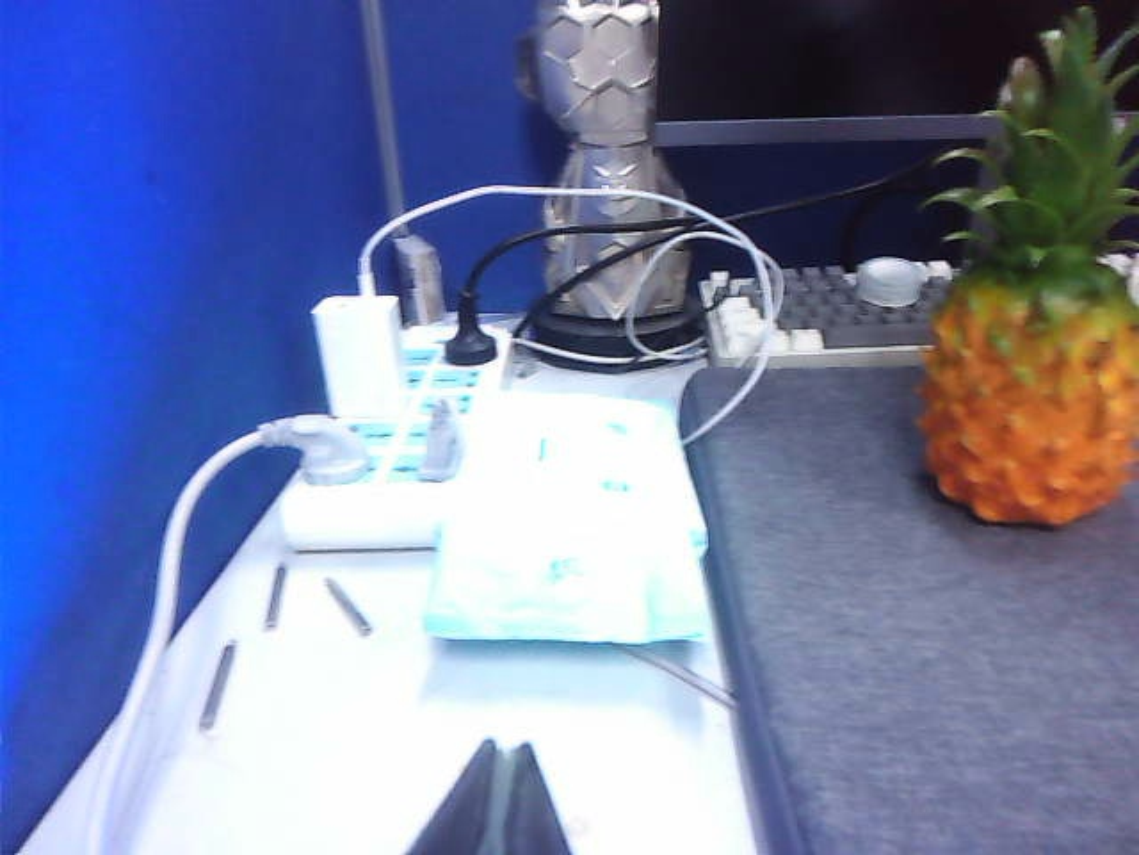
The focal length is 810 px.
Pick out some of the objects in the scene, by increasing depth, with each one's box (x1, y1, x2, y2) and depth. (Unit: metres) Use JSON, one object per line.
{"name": "dark gray desk mat", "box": [689, 369, 1139, 855], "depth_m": 0.299}
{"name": "small gray metal rod", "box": [199, 641, 237, 732], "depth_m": 0.325}
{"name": "white tissue pack", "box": [424, 392, 708, 643], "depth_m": 0.350}
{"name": "orange pineapple", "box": [920, 7, 1139, 525], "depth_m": 0.358}
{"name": "white power strip", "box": [278, 326, 511, 550], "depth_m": 0.410}
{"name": "white power plug", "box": [258, 415, 370, 484], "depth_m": 0.412}
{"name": "white charger", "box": [311, 296, 406, 419], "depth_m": 0.471}
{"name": "black monitor", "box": [655, 0, 1139, 146], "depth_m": 0.542}
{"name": "black power plug", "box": [445, 294, 497, 365], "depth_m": 0.571}
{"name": "silver trophy", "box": [520, 0, 689, 322], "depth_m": 0.579}
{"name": "keyboard", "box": [699, 253, 1139, 367], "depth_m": 0.612}
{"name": "white round cap", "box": [856, 256, 927, 308], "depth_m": 0.622}

